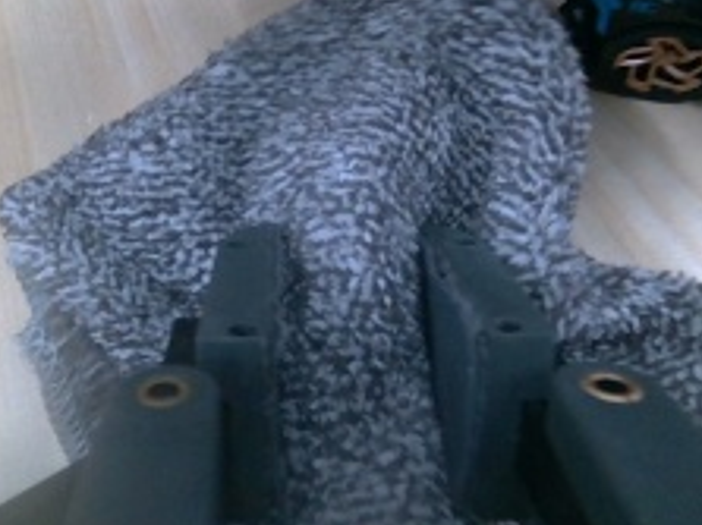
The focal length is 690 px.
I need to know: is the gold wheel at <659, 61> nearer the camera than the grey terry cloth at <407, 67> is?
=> no
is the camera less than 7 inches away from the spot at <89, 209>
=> yes
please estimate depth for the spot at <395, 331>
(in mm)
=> 87
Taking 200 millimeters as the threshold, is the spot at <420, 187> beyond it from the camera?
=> no
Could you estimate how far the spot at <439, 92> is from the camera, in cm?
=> 9.7
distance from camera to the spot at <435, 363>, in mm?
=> 84
